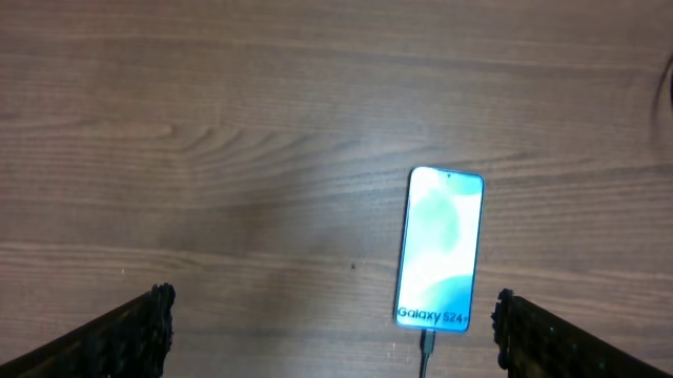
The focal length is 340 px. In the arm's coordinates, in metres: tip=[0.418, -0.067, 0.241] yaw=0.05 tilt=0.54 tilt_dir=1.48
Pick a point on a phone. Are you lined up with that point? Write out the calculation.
Phone: pixel (437, 264)
Going straight down, the gripper lands at: (316, 243)
Gap right in the image ≈ 0.119 m
Gap up in the image ≈ -0.020 m
Image right, in the arm's axes = (cos(yaw), sin(yaw)) = (cos(0.05), sin(0.05)) = (0.999, 0.050)
Image up, in the arm's axes = (-sin(yaw), cos(yaw)) = (-0.050, 0.999)
Move = gap right × image right + gap up × image up = 0.119 × (0.999, 0.050) + (-0.020) × (-0.050, 0.999) = (0.120, -0.014) m
Target = tip + move = (0.418, -0.067) + (0.120, -0.014) = (0.538, -0.081) m
Distance to move = √(0.120² + (-0.014)²) = 0.121 m
Lined up (within 0.02 m)? 0.121 ≥ 0.02, so no
